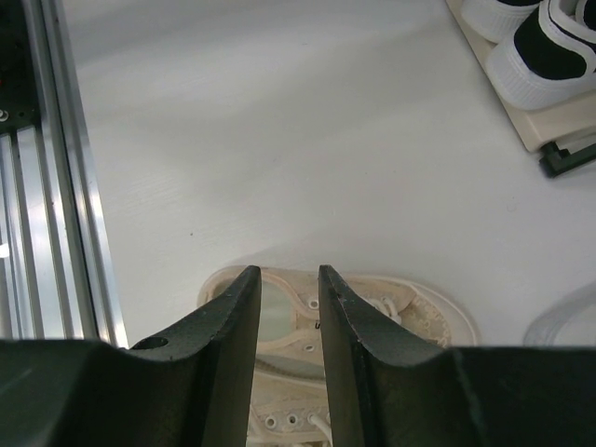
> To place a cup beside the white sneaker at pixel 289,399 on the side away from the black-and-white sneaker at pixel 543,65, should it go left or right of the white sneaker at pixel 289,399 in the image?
left
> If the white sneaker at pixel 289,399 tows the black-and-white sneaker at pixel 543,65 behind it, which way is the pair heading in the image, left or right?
left
